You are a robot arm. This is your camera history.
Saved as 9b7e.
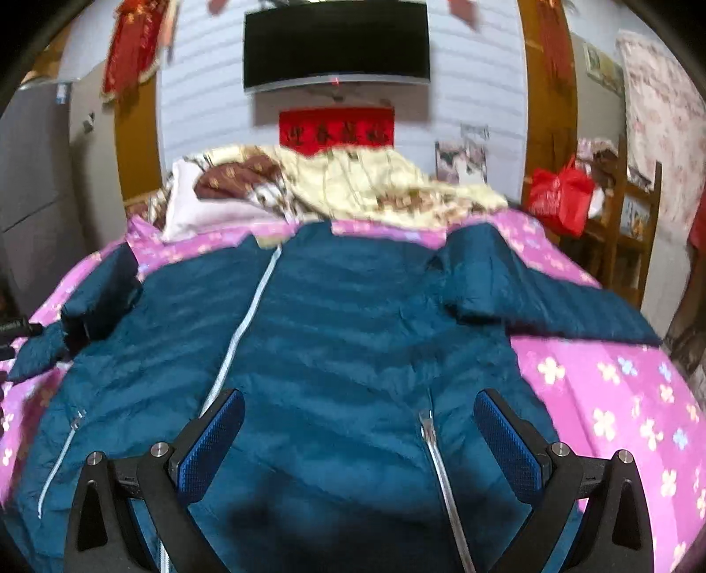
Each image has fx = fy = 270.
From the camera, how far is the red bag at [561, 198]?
around 81.1 cm
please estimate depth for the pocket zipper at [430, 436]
around 18.1 cm
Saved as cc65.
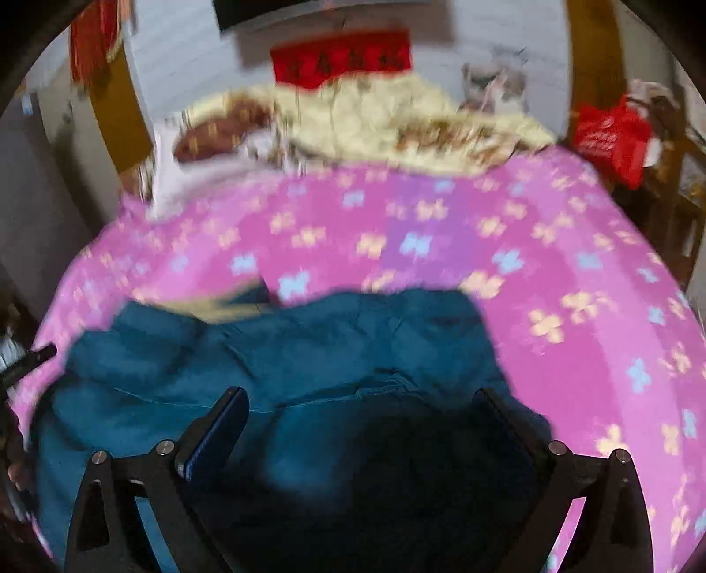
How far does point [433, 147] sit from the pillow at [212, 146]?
around 54.8 cm
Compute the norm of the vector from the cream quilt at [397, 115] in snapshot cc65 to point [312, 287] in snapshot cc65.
around 66.0 cm
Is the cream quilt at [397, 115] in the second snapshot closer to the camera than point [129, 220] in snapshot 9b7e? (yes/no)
yes
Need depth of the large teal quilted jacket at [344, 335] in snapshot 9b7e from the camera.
around 27.6 cm
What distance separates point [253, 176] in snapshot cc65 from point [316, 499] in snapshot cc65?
around 69.4 cm
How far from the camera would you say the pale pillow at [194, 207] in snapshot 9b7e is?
around 68.4 cm
